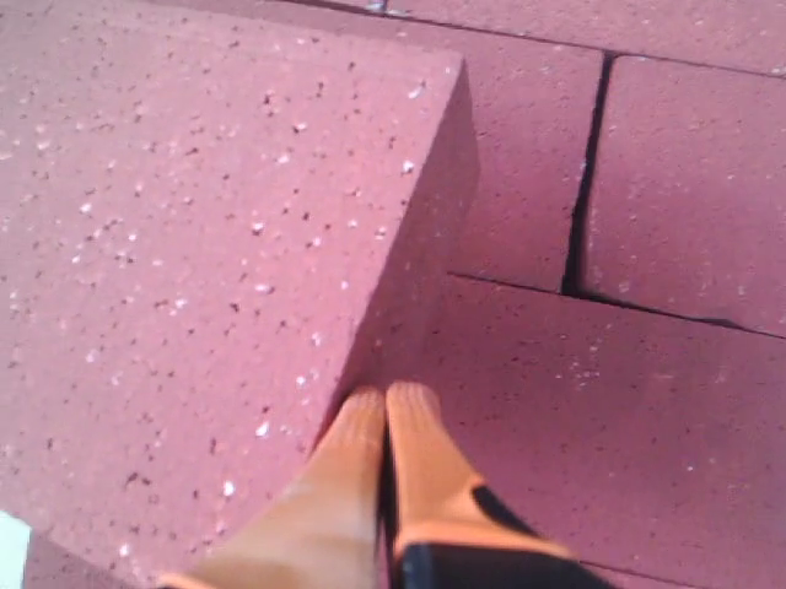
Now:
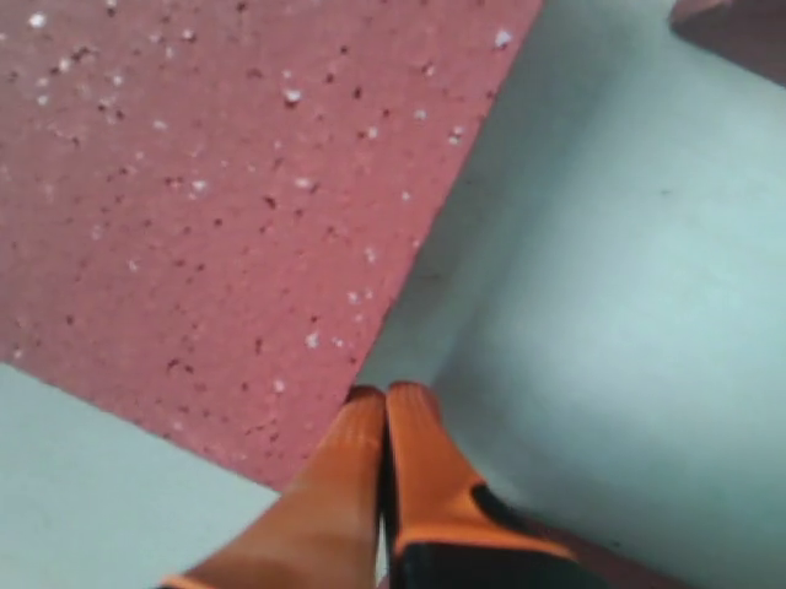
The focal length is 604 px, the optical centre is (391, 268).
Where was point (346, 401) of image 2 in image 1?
on the gripper
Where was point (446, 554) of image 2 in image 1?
on the gripper
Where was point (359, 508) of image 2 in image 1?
on the gripper
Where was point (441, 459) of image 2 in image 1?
on the gripper
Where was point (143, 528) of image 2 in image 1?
out of view
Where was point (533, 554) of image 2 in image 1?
on the gripper
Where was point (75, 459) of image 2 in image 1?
out of view
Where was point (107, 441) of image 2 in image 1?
out of view
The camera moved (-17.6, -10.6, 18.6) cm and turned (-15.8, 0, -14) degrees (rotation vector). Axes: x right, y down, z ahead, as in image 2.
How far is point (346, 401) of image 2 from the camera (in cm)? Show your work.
In image 1: it moves with the camera, so can't triangulate
Estimated depth ≈ 10.5 cm
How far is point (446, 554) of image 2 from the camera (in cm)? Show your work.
In image 1: it moves with the camera, so can't triangulate
Estimated depth ≈ 6.5 cm
